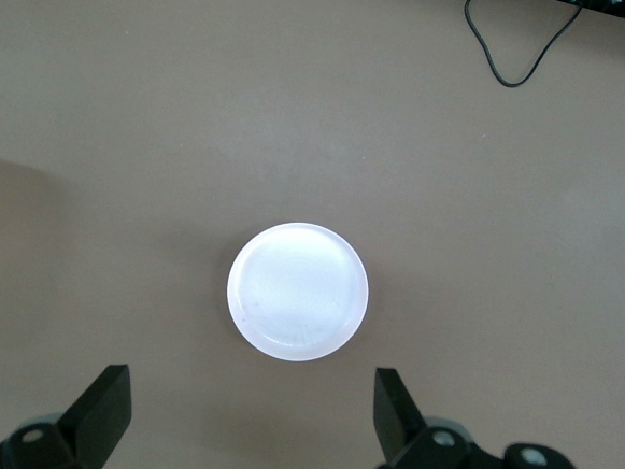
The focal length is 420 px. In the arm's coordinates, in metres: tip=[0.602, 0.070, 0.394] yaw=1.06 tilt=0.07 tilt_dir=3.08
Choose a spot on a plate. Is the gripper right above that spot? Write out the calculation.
Plate: pixel (298, 288)
Where the gripper would land: (281, 255)
Gap right in the picture ≈ 0.022 m
Gap up in the picture ≈ -0.045 m
Picture right, in the arm's axes = (cos(yaw), sin(yaw)) = (cos(1.06), sin(1.06)) = (0.489, 0.872)
Picture up, in the arm's axes = (-sin(yaw), cos(yaw)) = (-0.872, 0.489)
Move = gap right × picture right + gap up × picture up = 0.022 × (0.489, 0.872) + (-0.045) × (-0.872, 0.489) = (0.050, -0.003) m
New position = tip + move = (0.602, 0.070) + (0.050, -0.003) = (0.652, 0.067) m
Length of the move = √(0.050² + (-0.003)²) = 0.050 m
Lined up (within 0.02 m)? 0.050 ≥ 0.02, so no
